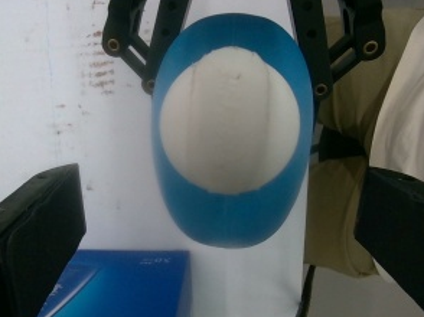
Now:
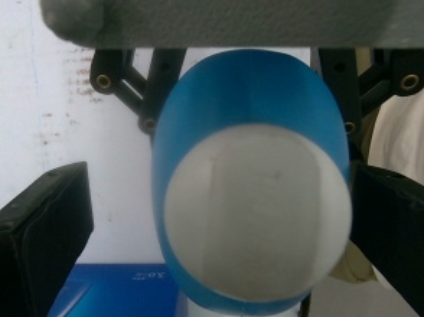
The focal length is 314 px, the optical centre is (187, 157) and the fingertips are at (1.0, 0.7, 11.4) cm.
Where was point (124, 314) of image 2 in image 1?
[131, 294]
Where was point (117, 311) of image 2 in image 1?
[124, 291]
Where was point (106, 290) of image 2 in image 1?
[113, 273]
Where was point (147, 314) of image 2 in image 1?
[154, 294]
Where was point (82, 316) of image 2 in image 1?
[91, 295]
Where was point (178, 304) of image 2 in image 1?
[183, 286]
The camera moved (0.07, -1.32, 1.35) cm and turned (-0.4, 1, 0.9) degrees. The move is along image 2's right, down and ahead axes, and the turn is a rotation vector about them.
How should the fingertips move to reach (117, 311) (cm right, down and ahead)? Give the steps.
Same point in image 1: (124, 291)
Lens distortion: small
With the camera's turn undone = (124, 291) rotated by (0.4, -1, -0.9) degrees = (121, 290)
Shift in y = 290 - 311 = -21 px
Pixels from centre = 290 - 157 = 133 px
Depth = (focal length * move down - pixels from centre * move ahead) / shift = (314 * (-1.32) - 133 * 1.35) / (-21) = (-414.48 - 179.55) / (-21) = -594.03 / (-21) = 28.3 cm
Right of the camera ≈ -6.4 cm
Down from the camera ≈ 14.0 cm
Offset = (right, down, depth) - fingertips = (-6.4, 14.0, 28.3) - (1.0, 0.7, 11.4) = (-7.4, 13.3, 16.9) cm
Would closing now pinch that exact spot? no
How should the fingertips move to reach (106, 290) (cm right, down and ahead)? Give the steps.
Same point in image 1: (113, 273)
Lens distortion: small
With the camera's turn undone = (113, 273) rotated by (0.4, -1, -0.9) degrees = (109, 272)
Shift in y = 272 - 290 = -18 px
Pixels from centre = 272 - 157 = 115 px
Depth = (focal length * move down - pixels from centre * move ahead) / shift = (314 * (-1.32) - 115 * 1.35) / (-18) = (-414.48 - 155.25) / (-18) = -569.73 / (-18) = 31.7 cm
Right of the camera ≈ -8.3 cm
Down from the camera ≈ 13.5 cm
Offset = (right, down, depth) - fingertips = (-8.3, 13.5, 31.7) - (1.0, 0.7, 11.4) = (-9.3, 12.8, 20.3) cm
Would closing now pinch that exact spot? no
